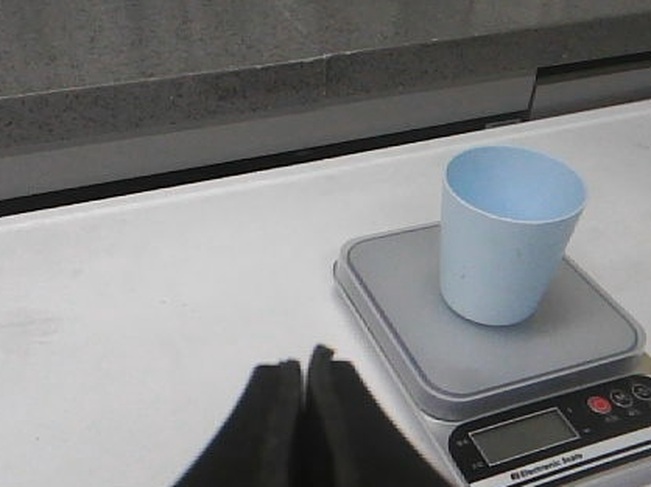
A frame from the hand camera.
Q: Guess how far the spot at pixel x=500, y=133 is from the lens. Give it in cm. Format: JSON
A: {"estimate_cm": 70.5}
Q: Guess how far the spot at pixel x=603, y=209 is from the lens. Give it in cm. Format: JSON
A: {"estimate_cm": 61.0}
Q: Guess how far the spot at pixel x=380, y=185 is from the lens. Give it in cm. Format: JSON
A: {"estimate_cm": 62.2}
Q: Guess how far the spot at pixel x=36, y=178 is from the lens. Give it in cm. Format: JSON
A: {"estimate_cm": 56.4}
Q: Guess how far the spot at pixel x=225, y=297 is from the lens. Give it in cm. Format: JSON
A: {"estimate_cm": 50.5}
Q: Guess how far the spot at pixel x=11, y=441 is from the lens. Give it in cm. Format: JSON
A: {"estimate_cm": 40.5}
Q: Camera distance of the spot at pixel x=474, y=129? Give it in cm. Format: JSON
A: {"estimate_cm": 71.8}
